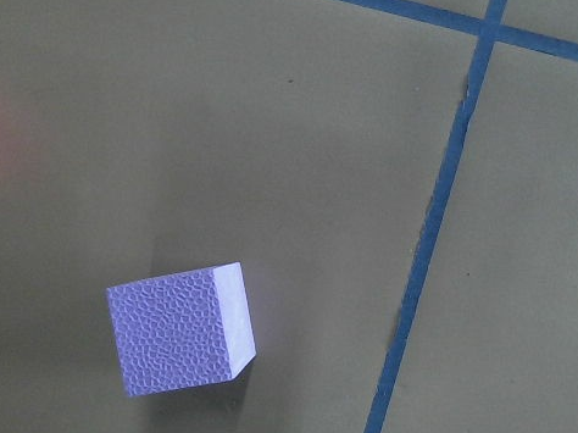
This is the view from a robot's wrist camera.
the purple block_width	79 millimetres
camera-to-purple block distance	301 millimetres
